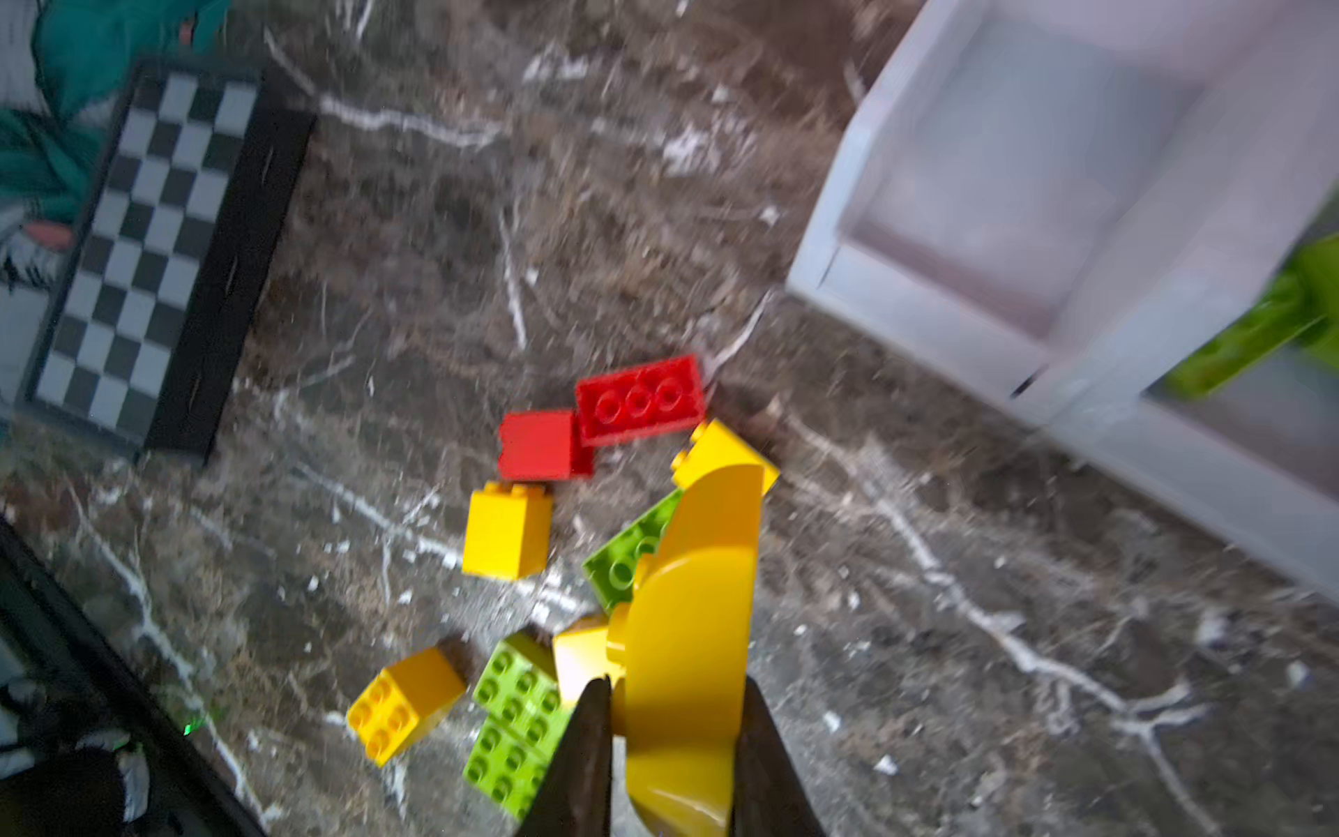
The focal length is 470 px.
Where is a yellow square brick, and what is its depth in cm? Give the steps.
Pixel: (509, 510)
Opposite edges: (466, 527), (549, 535)
Span in the image = √((549 − 466)² + (535 − 527)²) = 83 px
Physical span ≈ 4.2 cm
Depth = focal length × physical span / span in the image = 470 × 4.2 / 83 = 23.8 cm
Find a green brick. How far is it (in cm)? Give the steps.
Pixel: (504, 768)
Opposite edges: (485, 794), (523, 744)
Span in the image = √((523 − 485)² + (794 − 744)²) = 63 px
Physical span ≈ 3.0 cm
Depth = focal length × physical span / span in the image = 470 × 3.0 / 63 = 22.4 cm
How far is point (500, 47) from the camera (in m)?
0.303
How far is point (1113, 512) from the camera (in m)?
0.207
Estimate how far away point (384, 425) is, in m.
0.297
